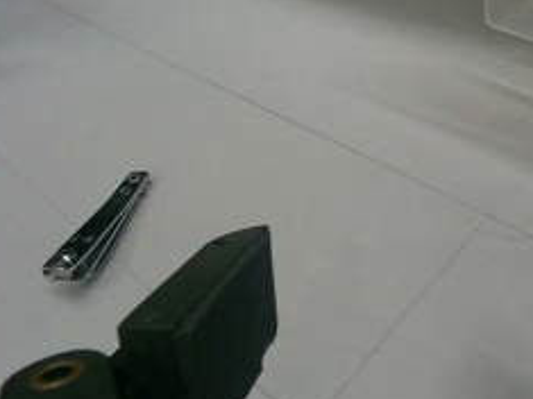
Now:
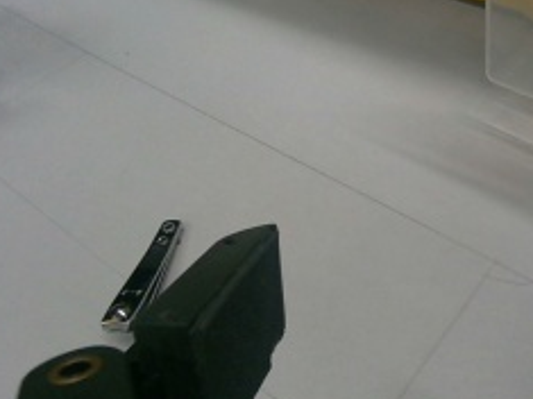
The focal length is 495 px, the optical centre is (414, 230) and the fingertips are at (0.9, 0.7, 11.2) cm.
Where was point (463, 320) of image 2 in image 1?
[447, 277]
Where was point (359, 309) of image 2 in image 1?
[330, 264]
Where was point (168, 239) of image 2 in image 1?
[132, 189]
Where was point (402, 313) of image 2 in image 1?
[378, 269]
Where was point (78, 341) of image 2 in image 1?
[21, 292]
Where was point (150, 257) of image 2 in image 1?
[110, 206]
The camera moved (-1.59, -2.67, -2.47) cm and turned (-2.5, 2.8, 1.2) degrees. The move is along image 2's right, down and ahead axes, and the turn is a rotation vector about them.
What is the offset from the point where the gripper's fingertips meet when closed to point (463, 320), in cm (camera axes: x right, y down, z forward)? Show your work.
Same point in image 1: (447, 277)
Lens distortion: small
Without the rotation = (447, 277) rotated by (2.5, -2.8, -1.2) degrees = (423, 255)
Shift in y = 255 - 320 = -65 px
Pixels from centre = 255 - 230 = 25 px
Depth = (focal length × move down - pixels from centre × move ahead) / shift = (495 × (-2.67) - 25 × (-2.47)) / (-65) = (-1321.65 - (-61.75)) / (-65) = -1259.9 / (-65) = 19.4 cm
Right of the camera = (x - centre x) × depth / focal length = (463 - 414) × 19.4 / 495 = 1.9 cm
Down from the camera = (y - centre y) × depth / focal length = (320 - 230) × 19.4 / 495 = 3.5 cm
Offset = (right, down, depth) - fingertips = (1.9, 3.5, 19.4) - (0.9, 0.7, 11.2) = (1.0, 2.8, 8.2) cm
Would closing now pinch that exact spot? no
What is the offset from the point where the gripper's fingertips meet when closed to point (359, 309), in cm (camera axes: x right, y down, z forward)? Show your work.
Same point in image 1: (330, 264)
Lens distortion: small
Without the rotation = (330, 264) rotated by (2.5, -2.8, -1.2) degrees = (306, 245)
Shift in y = 245 - 309 = -64 px
Pixels from centre = 245 - 230 = 15 px
Depth = (focal length × move down - pixels from centre × move ahead) / shift = (495 × (-2.67) - 15 × (-2.47)) / (-64) = (-1321.65 - (-37.05)) / (-64) = -1284.6 / (-64) = 20.1 cm
Right of the camera = (x - centre x) × depth / focal length = (359 - 414) × 20.1 / 495 = -2.2 cm
Down from the camera = (y - centre y) × depth / focal length = (309 - 230) × 20.1 / 495 = 3.2 cm
Offset = (right, down, depth) - fingertips = (-2.2, 3.2, 20.1) - (0.9, 0.7, 11.2) = (-3.1, 2.5, 8.9) cm
Would closing now pinch that exact spot? no
